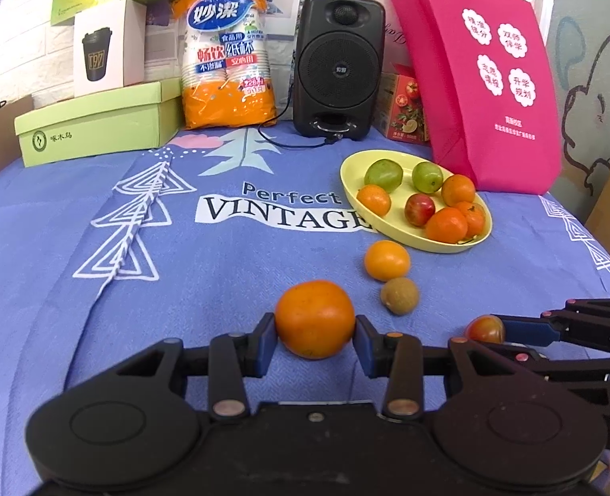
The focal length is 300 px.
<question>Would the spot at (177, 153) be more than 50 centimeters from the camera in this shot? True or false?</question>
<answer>False</answer>
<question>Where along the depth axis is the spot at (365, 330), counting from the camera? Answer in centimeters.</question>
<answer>The spot at (365, 330) sits about 12.2 centimeters away.</answer>
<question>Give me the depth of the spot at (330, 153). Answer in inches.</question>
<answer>Its depth is about 15.3 inches.</answer>
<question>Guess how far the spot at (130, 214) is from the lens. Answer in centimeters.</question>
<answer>Roughly 24.6 centimeters from the viewpoint.</answer>
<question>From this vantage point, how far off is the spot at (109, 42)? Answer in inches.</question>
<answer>11.3 inches or so.</answer>
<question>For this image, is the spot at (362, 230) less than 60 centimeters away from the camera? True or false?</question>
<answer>True</answer>
